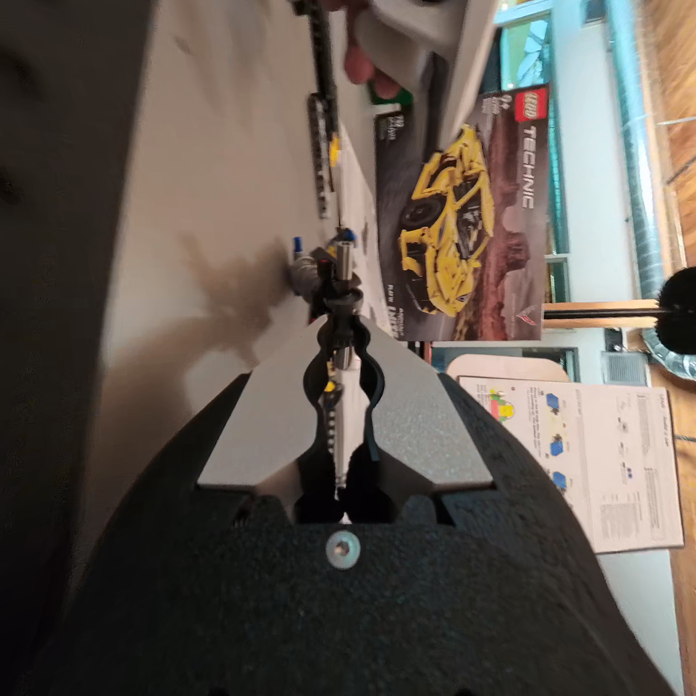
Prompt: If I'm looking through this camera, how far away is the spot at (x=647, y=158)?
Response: 107 inches

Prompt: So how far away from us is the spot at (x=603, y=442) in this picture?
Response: 21 inches

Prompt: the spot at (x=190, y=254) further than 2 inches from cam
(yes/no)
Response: yes

